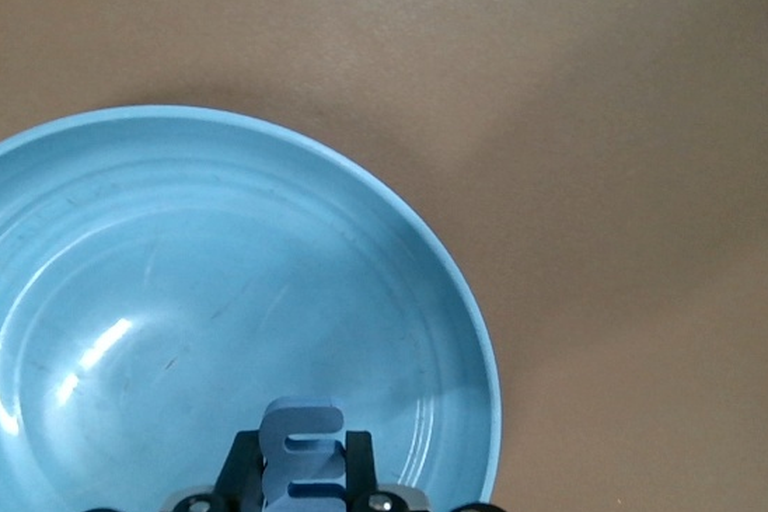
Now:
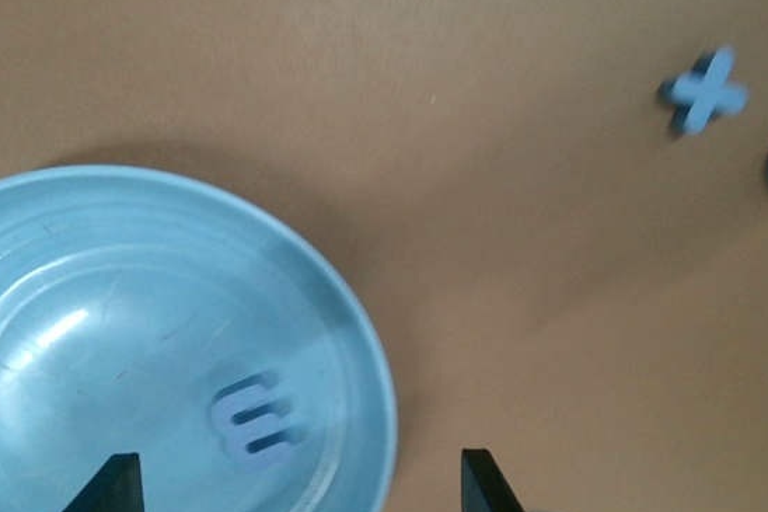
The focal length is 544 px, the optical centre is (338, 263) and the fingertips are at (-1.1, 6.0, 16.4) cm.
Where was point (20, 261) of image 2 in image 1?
[45, 243]
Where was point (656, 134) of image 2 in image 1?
out of view
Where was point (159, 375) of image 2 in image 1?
[212, 359]
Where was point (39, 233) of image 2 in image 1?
[63, 207]
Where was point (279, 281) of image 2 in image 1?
[340, 232]
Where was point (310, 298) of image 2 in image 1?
[378, 248]
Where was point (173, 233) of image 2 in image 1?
[212, 190]
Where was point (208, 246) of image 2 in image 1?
[254, 201]
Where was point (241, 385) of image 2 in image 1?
[308, 363]
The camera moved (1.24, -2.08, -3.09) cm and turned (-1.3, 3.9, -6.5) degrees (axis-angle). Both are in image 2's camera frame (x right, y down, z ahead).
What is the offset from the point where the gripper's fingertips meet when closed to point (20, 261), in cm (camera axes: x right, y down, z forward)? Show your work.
Same point in image 1: (45, 243)
Lens distortion: small
Corrected for the turn = (45, 243) rotated by (1.3, -3.9, 6.5) degrees = (0, 193)
Parallax in y = 193 - 261 = -68 px
Pixels from centre = 193 - 263 = -70 px
Depth = (focal length * move down - pixels from centre * move ahead) / parallax = (544 * (-2.08) - (-70) * (-3.09)) / (-68) = (-1131.52 - 216.3) / (-68) = -1347.82 / (-68) = 19.8 cm
Right of the camera = (x - centre x) * depth / focal length = (20 - 338) * 19.8 / 544 = -11.6 cm
Down from the camera = (y - centre y) * depth / focal length = (261 - 263) * 19.8 / 544 = -0.1 cm
From the fingertips = (right, down, depth) - fingertips = (-11.6, -0.1, 19.8) - (-1.1, 6.0, 16.4) = (-10.5, -6.1, 3.4) cm
Would the fingertips close on that exact spot? no
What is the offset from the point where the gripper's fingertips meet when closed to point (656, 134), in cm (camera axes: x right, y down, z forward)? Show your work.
Same point in image 1: out of view, so can't triangulate
Estimated depth ~ 21.4 cm
Right of the camera ~ 12.7 cm
Down from the camera ~ -5.1 cm
From the fingertips = (right, down, depth) - fingertips = (12.7, -5.1, 21.4) - (-1.1, 6.0, 16.4) = (13.8, -11.1, 5.0) cm
Would the fingertips close on that exact spot? no
